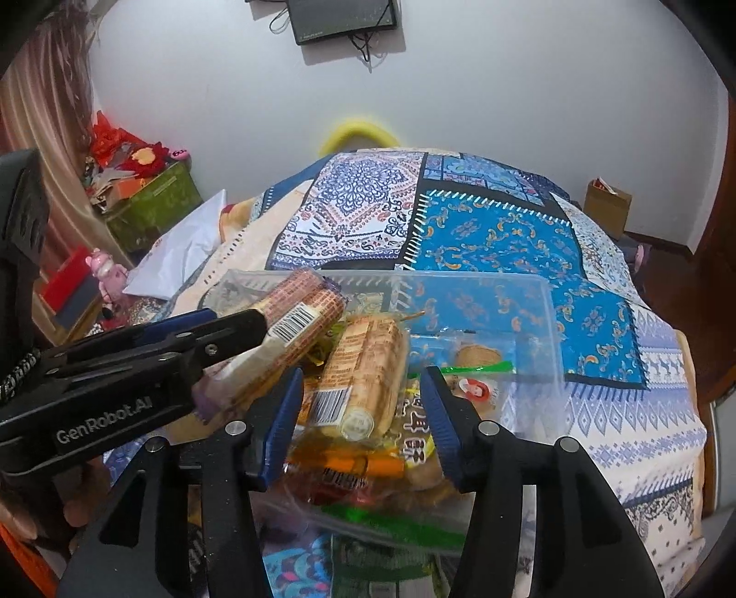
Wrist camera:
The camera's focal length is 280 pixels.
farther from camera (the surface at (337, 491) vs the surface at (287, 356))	the surface at (287, 356)
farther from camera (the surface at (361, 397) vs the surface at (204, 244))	the surface at (204, 244)
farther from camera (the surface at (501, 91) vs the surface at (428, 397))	the surface at (501, 91)
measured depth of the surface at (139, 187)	1.006 meters
